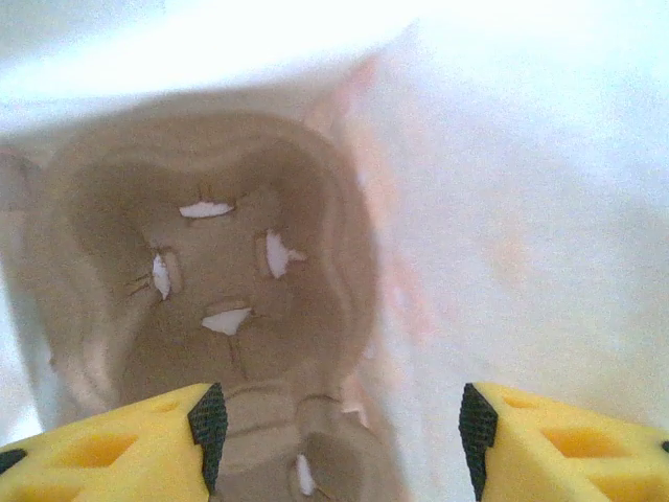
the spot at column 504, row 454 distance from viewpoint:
2.8 inches.
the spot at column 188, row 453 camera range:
2.9 inches.
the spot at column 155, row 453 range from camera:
2.5 inches.
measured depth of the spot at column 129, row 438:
2.8 inches.
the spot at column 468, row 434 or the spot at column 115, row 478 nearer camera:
The spot at column 115, row 478.
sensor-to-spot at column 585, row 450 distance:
2.7 inches.
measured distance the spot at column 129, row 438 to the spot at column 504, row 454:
2.6 inches.
